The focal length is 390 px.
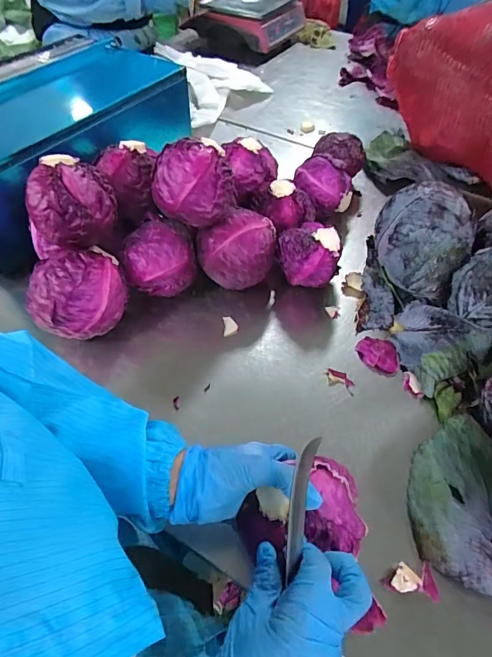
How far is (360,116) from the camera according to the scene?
3.268ft

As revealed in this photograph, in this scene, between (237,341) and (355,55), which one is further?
(355,55)

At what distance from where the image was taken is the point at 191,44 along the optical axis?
1305mm

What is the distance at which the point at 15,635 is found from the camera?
161mm

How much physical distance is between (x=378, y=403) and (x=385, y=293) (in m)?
0.188

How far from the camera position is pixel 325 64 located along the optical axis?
3.976 feet

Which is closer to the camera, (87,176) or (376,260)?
(87,176)

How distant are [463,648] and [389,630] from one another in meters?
0.066

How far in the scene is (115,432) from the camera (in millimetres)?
323

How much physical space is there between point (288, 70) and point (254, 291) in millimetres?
930

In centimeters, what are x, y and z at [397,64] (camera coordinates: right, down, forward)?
(31.2, -54.2, 80.4)

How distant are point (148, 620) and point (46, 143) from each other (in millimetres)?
610

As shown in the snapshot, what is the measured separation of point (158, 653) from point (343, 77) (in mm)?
1311

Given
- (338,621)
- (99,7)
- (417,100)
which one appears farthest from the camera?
(99,7)

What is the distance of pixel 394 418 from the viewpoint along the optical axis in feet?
1.603

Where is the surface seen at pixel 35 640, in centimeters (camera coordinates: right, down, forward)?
(-8.9, 13.2, 16.6)

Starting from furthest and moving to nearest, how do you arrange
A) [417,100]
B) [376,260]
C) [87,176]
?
1. [417,100]
2. [376,260]
3. [87,176]

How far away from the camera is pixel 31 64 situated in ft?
2.371

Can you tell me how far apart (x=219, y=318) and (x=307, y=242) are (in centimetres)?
17.2

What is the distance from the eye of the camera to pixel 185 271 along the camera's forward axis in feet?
1.912

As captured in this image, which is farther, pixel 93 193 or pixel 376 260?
pixel 376 260

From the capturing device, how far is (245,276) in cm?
56.6

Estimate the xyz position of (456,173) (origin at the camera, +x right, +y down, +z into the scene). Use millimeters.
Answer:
(426, -313, 789)
